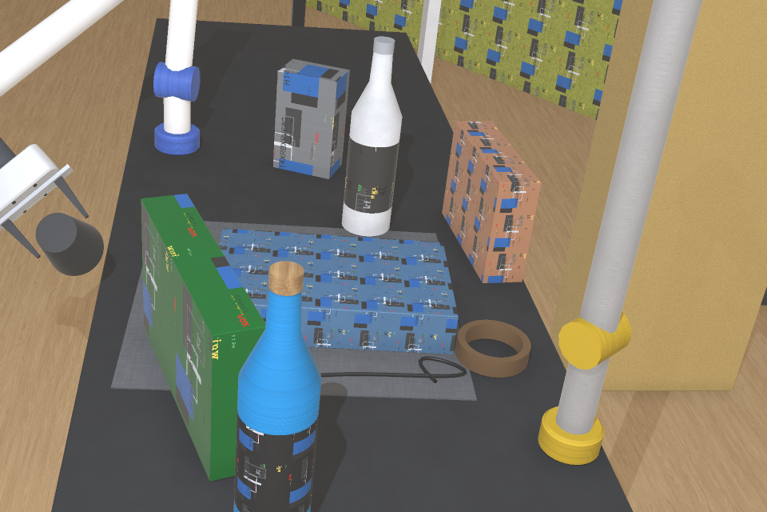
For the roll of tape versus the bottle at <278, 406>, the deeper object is the roll of tape.
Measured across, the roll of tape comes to 0.09 m.
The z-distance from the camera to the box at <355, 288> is 1.31 m.
